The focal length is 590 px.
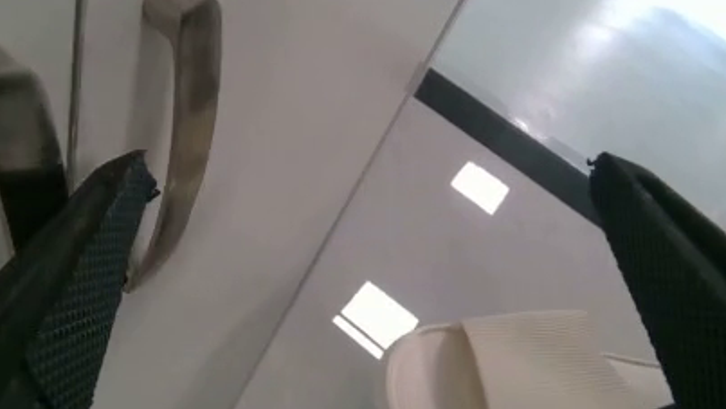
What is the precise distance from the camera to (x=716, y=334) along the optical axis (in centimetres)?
9.2

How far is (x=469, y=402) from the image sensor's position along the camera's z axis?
0.29 m

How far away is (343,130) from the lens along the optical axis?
0.33 metres

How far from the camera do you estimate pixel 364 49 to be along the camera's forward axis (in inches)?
10.75

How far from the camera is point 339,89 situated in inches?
10.88

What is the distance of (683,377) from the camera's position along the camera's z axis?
10.1cm

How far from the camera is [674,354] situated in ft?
0.34

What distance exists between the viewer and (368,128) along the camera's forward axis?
0.39 meters

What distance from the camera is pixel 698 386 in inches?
3.81

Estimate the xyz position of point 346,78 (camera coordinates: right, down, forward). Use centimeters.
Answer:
(-0.8, -5.9, 27.7)

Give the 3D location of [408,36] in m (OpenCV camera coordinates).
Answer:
(0.024, -0.092, 0.322)
